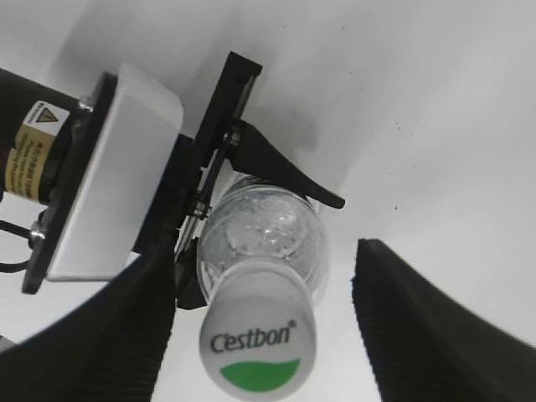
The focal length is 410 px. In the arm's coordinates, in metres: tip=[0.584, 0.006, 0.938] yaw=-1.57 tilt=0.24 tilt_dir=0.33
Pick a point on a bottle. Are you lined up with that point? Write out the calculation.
Bottle: at (278, 219)
Where the gripper would land: (266, 272)
Offset right in the picture ≈ 0.002 m
Offset up in the picture ≈ 0.000 m
Picture right, in the arm's axes = (cos(yaw), sin(yaw)) = (cos(-1.57), sin(-1.57)) = (0.001, -1.000)
Picture up, in the arm's axes = (-sin(yaw), cos(yaw)) = (1.000, 0.001)
Move = offset right × picture right + offset up × picture up = 0.002 × (0.001, -1.000) + 0.000 × (1.000, 0.001) = (0.000, -0.002) m
Goal = tip + move = (0.584, 0.006) + (0.000, -0.002) = (0.584, 0.004) m
Distance to move = √(0.000² + (-0.002)²) = 0.002 m
Lined up (within 0.02 m)? 0.002 < 0.02, so yes
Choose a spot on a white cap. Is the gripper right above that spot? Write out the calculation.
White cap: at (257, 338)
Where the gripper would land: (266, 272)
Offset right in the picture ≈ -0.001 m
Offset up in the picture ≈ -0.011 m
Picture right, in the arm's axes = (cos(yaw), sin(yaw)) = (cos(-1.57), sin(-1.57)) = (0.001, -1.000)
Picture up, in the arm's axes = (-sin(yaw), cos(yaw)) = (1.000, 0.001)
Move = offset right × picture right + offset up × picture up = -0.001 × (0.001, -1.000) + (-0.011) × (1.000, 0.001) = (-0.011, 0.001) m
Goal = tip + move = (0.584, 0.006) + (-0.011, 0.001) = (0.573, 0.007) m
Distance to move = √((-0.011)² + 0.001²) = 0.011 m
Lined up (within 0.02 m)? 0.011 < 0.02, so yes
